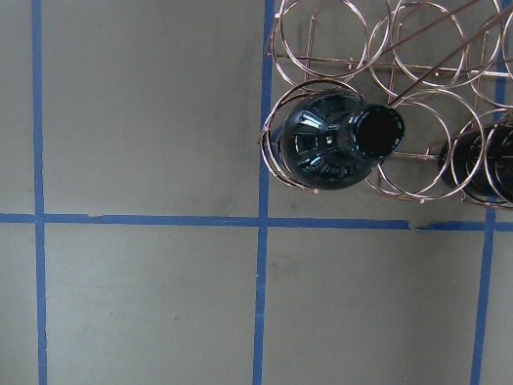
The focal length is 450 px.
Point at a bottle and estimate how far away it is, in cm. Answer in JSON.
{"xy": [335, 136], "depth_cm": 27.5}
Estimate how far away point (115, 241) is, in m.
0.502
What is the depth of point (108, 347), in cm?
51.6
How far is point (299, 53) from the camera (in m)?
0.471
